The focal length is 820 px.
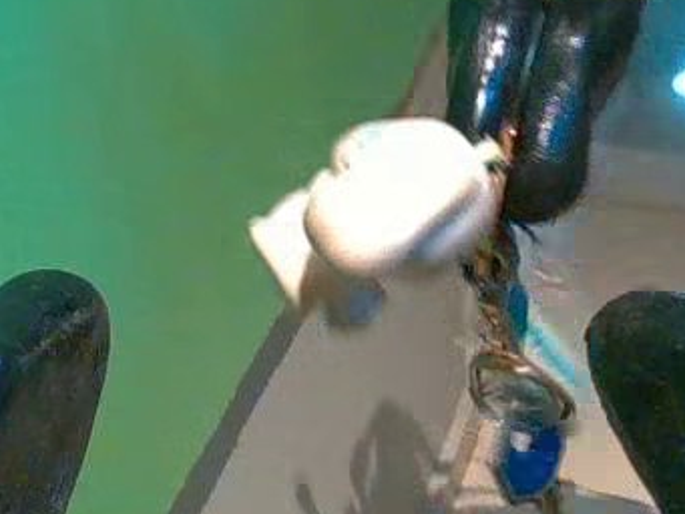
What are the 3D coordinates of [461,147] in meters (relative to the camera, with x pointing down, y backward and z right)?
(-0.015, -0.115, 0.016)

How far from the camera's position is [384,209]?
4.26 inches

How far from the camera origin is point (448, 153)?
0.373ft

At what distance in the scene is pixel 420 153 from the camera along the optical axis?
0.368 feet

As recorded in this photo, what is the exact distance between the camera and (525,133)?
131mm

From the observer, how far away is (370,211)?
0.11m

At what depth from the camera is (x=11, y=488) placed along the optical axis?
71 mm

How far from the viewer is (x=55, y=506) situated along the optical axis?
0.273 feet

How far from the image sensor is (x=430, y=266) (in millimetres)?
116

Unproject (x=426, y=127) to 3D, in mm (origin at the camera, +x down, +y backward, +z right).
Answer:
(-18, -116, 12)

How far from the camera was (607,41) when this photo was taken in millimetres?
136
